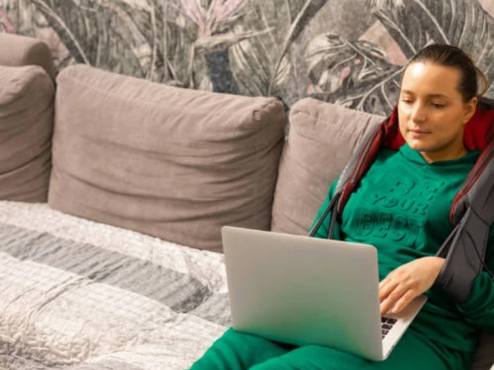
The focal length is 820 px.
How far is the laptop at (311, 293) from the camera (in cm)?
149.4
